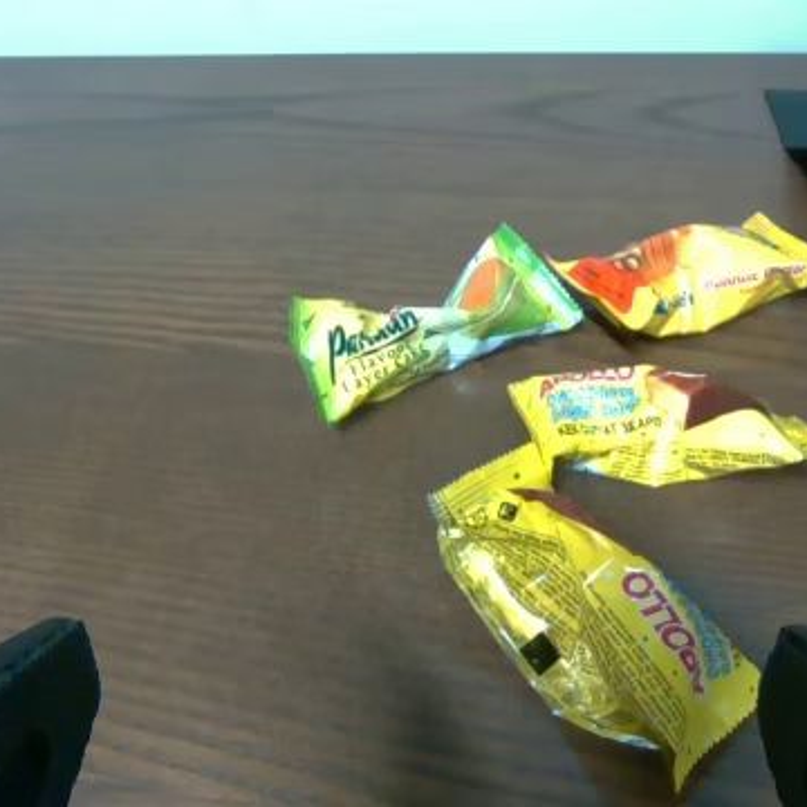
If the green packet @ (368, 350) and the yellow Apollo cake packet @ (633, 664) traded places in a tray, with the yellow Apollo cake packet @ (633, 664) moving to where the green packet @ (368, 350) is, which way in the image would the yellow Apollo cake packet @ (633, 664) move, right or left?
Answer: left
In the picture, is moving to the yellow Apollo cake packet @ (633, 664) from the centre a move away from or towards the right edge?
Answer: towards
